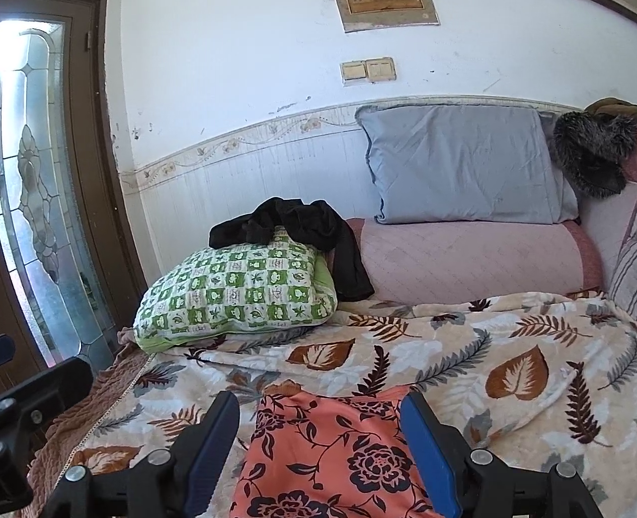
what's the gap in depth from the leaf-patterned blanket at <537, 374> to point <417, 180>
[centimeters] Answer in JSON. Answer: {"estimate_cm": 39.0}
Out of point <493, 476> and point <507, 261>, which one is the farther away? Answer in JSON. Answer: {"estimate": "point <507, 261>"}
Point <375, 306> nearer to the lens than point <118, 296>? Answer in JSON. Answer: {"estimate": true}
